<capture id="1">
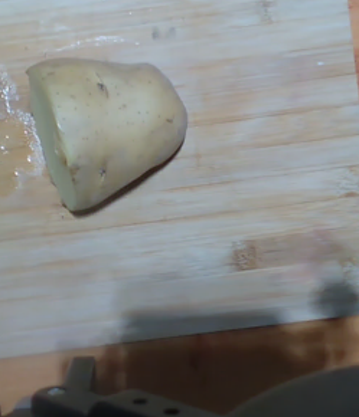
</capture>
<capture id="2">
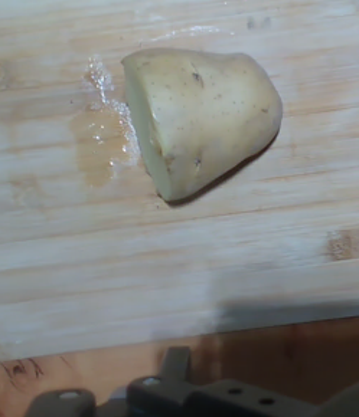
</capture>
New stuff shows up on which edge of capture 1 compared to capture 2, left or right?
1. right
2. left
1.
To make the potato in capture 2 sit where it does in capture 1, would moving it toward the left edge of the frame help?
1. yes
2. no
1.
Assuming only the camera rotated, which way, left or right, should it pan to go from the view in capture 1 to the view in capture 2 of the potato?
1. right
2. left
2.
